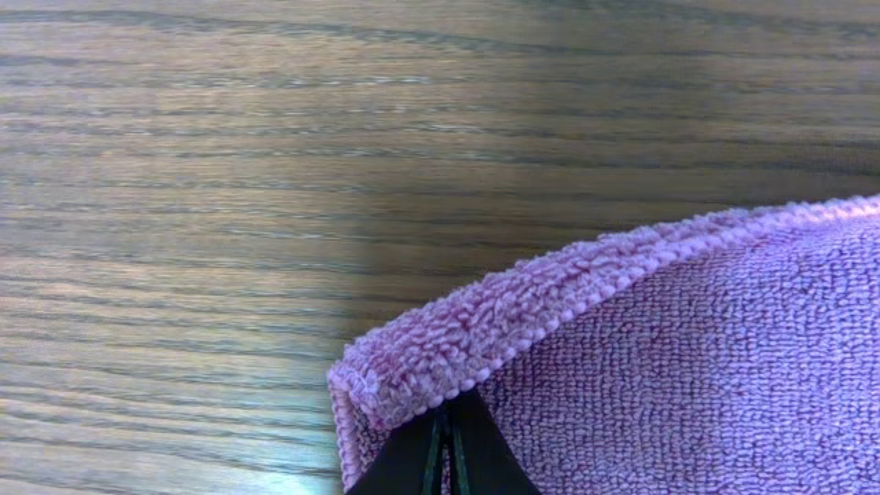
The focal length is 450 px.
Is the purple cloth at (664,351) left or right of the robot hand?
The purple cloth at (664,351)? right.
